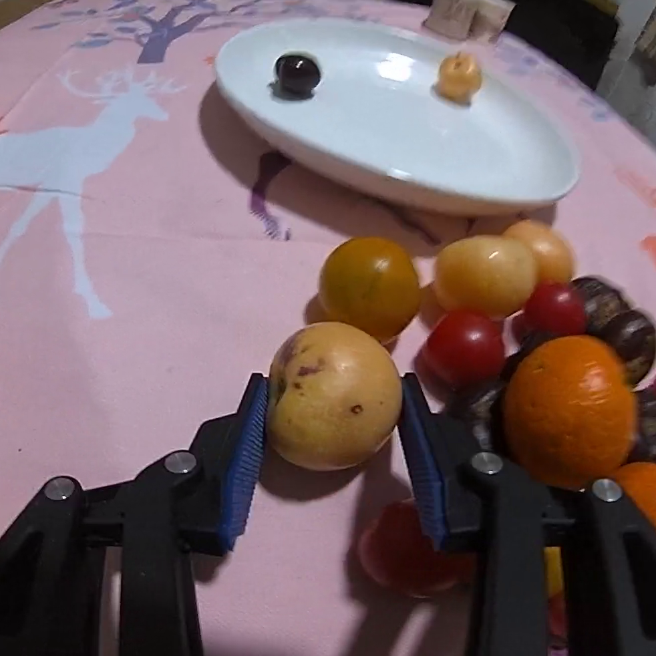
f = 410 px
nearer the camera? the speckled yellow fruit @ (x=332, y=379) or the pink deer-print cloth
Reply in plain English.
Answer:
When the speckled yellow fruit @ (x=332, y=379) and the pink deer-print cloth are compared by distance to the camera, the closer is the speckled yellow fruit.
The speckled yellow fruit @ (x=332, y=379) width? Reply in plain English.
Answer:
The breadth of the speckled yellow fruit @ (x=332, y=379) is about 1.4 inches.
The white plate and the red tomato @ (x=462, y=352): which one is nearer to the camera? Reply in plain English.
Answer:
The nearer to the camera, of the white plate and the red tomato @ (x=462, y=352), is the red tomato.
How much distance lies between the red tomato @ (x=462, y=352) and the white plate @ (x=373, y=129), point to point? Reply in plain English.
Answer:
The red tomato @ (x=462, y=352) and the white plate @ (x=373, y=129) sit about 6.7 inches from each other.
